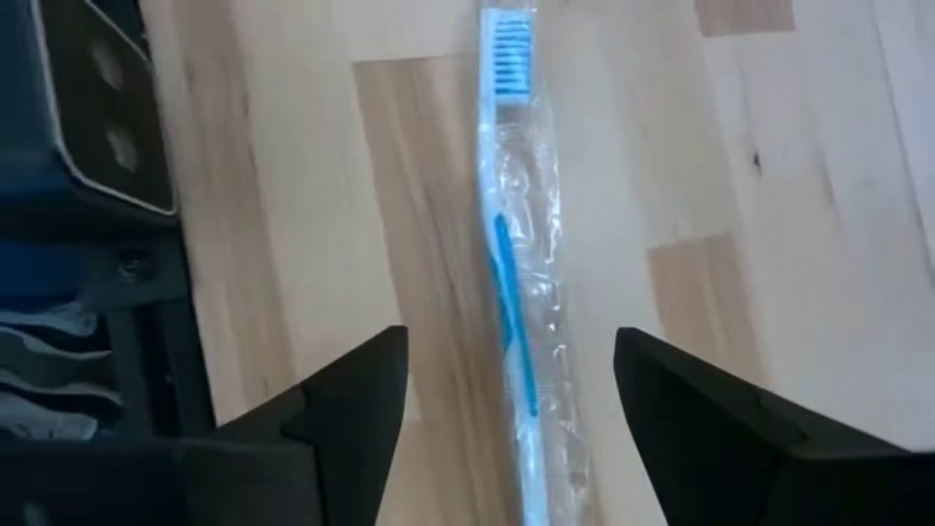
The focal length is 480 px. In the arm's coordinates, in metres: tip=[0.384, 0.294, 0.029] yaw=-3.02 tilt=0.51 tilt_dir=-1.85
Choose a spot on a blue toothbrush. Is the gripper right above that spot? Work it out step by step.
Blue toothbrush: at (512, 278)
Going straight down, the gripper lands at: (476, 338)
Gap right in the image ≈ 0.009 m
Gap up in the image ≈ 0.018 m
Image right, in the arm's axes = (cos(yaw), sin(yaw)) = (cos(-3.02), sin(-3.02)) = (-0.993, -0.121)
Image up, in the arm's axes = (-sin(yaw), cos(yaw)) = (0.121, -0.993)
Move = gap right · image right + gap up · image up = 0.009 · (-0.993, -0.121) + 0.018 · (0.121, -0.993) = (-0.007, -0.019) m
New position = tip + move = (0.384, 0.294) + (-0.007, -0.019) = (0.377, 0.275) m
Length of the move = √((-0.007)² + (-0.019)²) = 0.02025 m
Lined up (within 0.02 m)? 0.02025 ≥ 0.02, so no
